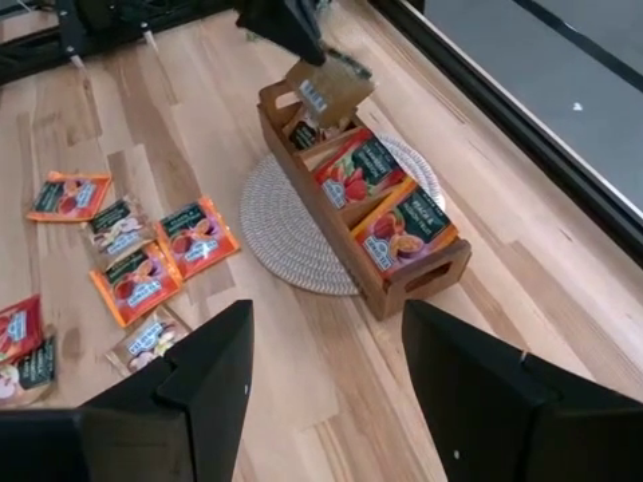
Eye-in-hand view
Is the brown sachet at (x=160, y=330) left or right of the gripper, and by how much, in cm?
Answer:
12.8 to the left
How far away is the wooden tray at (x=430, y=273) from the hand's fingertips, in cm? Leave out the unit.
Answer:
23.8
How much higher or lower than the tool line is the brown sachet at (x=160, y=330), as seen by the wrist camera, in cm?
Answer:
14.8 down
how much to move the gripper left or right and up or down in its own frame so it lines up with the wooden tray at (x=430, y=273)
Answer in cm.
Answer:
9.2 to the right, 8.3 down
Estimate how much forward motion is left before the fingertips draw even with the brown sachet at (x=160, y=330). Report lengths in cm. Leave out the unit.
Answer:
22.8
